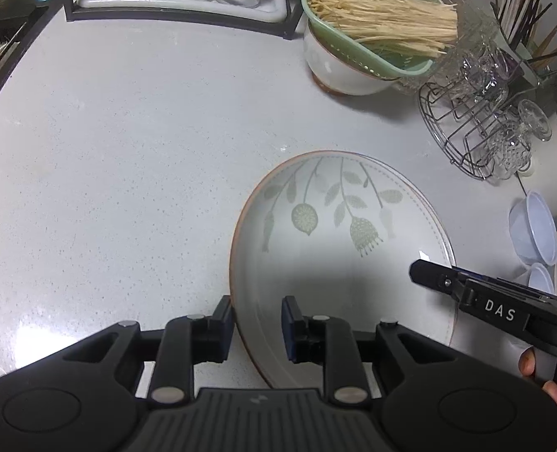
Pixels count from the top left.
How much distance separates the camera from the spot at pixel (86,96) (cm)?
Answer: I'd say 23.5cm.
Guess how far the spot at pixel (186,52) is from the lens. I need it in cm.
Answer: Close to 28.6cm.
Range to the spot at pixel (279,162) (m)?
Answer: It's 0.274m away.
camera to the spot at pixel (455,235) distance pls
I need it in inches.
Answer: It's 12.6in away.
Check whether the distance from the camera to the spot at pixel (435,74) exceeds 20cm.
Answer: Yes
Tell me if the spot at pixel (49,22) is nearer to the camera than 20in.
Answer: Yes
